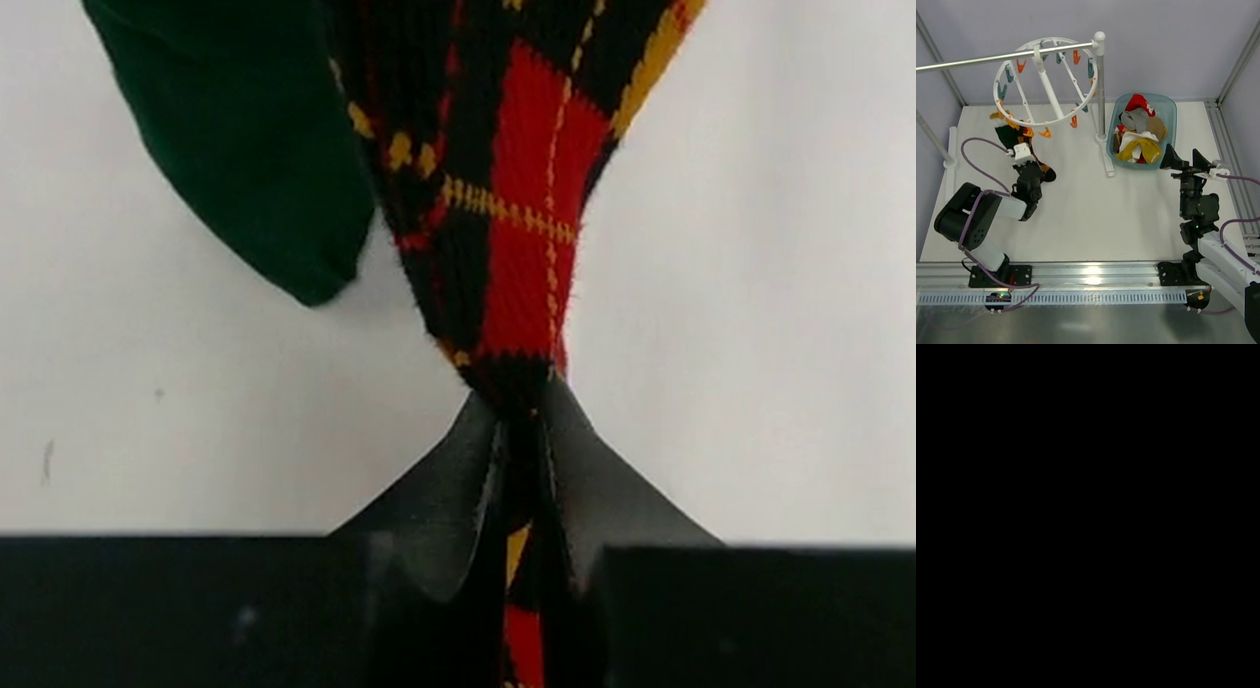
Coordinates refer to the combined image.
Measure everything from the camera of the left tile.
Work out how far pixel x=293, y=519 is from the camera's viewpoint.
8.8 in from the camera.
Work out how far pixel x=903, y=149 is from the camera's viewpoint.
11.5 in from the camera.
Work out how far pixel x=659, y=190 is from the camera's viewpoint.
10.8 in from the camera.
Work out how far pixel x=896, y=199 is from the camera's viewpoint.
11.1 in from the camera.
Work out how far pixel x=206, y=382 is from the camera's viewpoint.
9.3 in from the camera.
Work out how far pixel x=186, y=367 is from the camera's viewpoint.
9.4 in from the camera.
